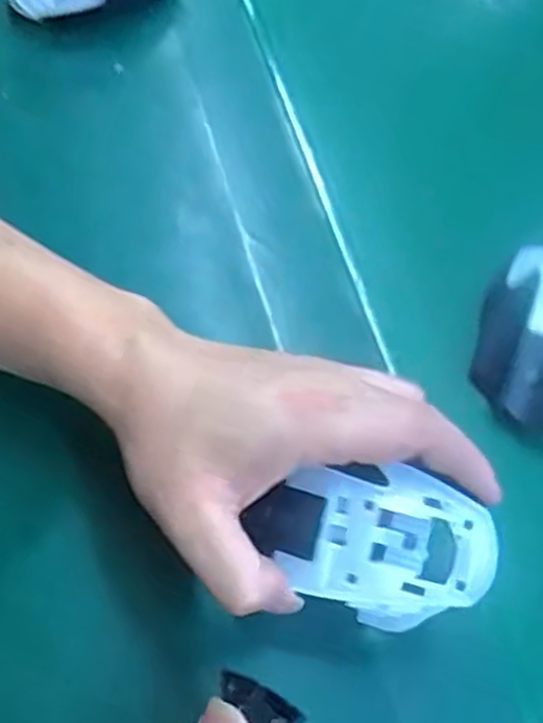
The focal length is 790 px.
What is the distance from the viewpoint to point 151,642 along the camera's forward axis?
32.5 cm

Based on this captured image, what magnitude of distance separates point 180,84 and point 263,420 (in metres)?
0.285

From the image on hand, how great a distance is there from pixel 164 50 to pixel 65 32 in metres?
0.064

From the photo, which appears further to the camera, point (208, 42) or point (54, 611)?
point (208, 42)

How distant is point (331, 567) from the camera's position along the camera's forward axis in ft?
1.007

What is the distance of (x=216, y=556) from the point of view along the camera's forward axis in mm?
292

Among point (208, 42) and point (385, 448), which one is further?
point (208, 42)

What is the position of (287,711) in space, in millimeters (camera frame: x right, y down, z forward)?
(4, 117, 262)

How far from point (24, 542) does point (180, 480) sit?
0.094 m

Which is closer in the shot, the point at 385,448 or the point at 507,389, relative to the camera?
the point at 385,448

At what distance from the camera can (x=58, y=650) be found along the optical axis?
0.319 m

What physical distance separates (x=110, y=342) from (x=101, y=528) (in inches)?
3.48

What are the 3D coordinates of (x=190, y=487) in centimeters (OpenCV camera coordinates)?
(-3.1, 4.8, 29.5)

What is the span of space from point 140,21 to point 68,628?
377mm

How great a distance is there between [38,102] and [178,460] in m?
0.290

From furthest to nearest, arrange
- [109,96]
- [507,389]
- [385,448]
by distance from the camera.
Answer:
[109,96] → [507,389] → [385,448]

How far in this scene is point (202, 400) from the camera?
304 mm

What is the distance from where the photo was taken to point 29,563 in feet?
1.100

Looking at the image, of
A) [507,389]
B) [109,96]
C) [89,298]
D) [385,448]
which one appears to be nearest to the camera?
[385,448]

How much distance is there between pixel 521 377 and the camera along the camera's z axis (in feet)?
1.357

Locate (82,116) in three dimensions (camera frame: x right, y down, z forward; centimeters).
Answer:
(-11.6, -15.0, 47.2)

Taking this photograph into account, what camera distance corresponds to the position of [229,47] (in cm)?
51.8

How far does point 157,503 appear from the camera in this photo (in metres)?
0.303
